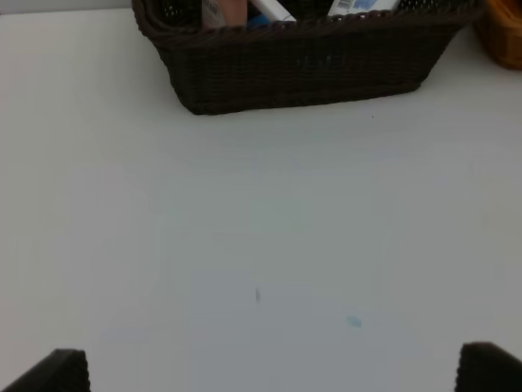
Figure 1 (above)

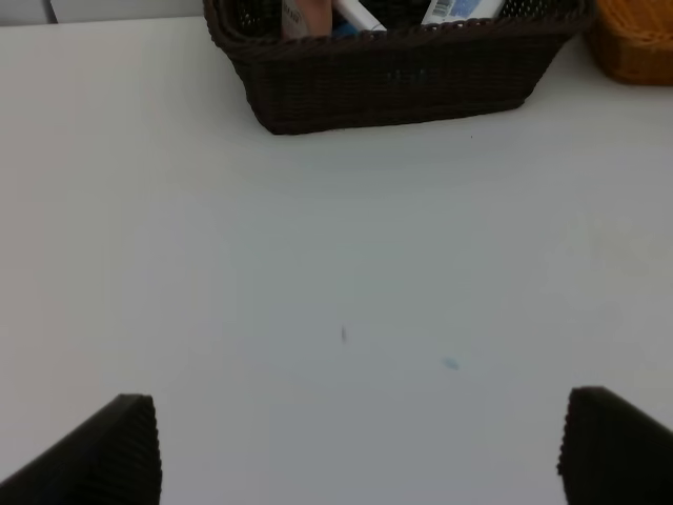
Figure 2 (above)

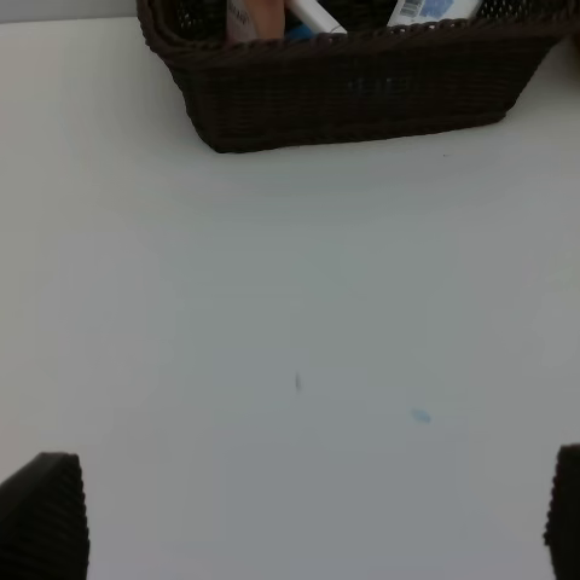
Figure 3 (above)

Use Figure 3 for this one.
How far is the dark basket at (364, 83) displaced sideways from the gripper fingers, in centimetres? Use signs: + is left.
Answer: -4.1
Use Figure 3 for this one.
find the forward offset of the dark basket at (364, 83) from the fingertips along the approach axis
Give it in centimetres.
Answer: 37.3
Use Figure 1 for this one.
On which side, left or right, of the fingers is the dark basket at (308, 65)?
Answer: right
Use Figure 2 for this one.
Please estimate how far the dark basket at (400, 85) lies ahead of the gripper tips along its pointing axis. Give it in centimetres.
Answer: 38.4
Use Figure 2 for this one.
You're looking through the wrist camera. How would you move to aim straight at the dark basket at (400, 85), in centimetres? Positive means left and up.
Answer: -4.2, 0.6
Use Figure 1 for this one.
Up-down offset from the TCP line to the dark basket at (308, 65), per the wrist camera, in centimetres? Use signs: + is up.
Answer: 1.2
